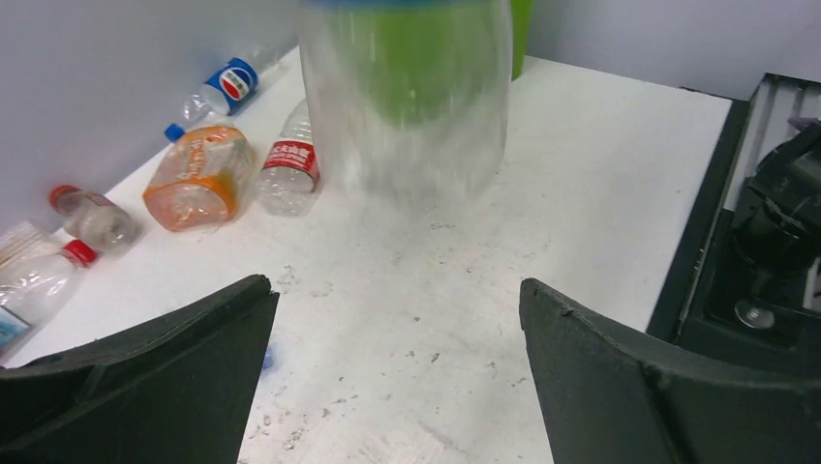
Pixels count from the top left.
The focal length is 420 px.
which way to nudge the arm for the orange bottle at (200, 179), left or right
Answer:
left
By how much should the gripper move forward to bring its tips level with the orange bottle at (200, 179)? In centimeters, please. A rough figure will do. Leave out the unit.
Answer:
29
